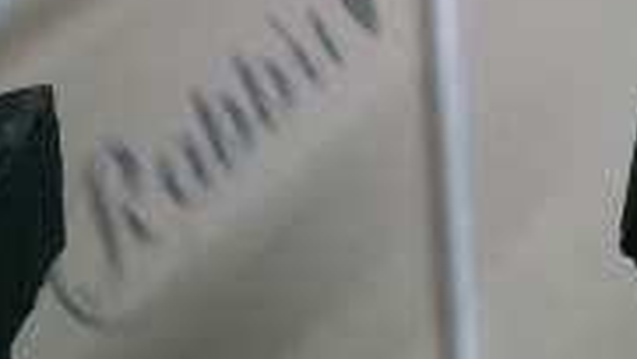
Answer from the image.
> camera to the spot at pixel column 353, row 58 distance pls
Measure in centimeters. Format: JSON
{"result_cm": 17.9}
> Please estimate how far the spot at pixel column 466, row 237 lies from the white chopstick @ column 445, row 100. Measure in centimeters. Format: JSON
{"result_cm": 3.2}
> Using depth, how far is the spot at pixel column 322, row 100 from the spot at pixel column 293, row 276 in centimeters? Format: JSON
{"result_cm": 4.0}
> Is the white chopstick @ column 445, row 100 more than 30 centimetres from where the picture was taken? Format: JSON
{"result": false}
> How far do you reckon the spot at pixel column 420, row 293 is from the spot at pixel column 353, row 58 in centimeters? Format: JSON
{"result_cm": 5.6}
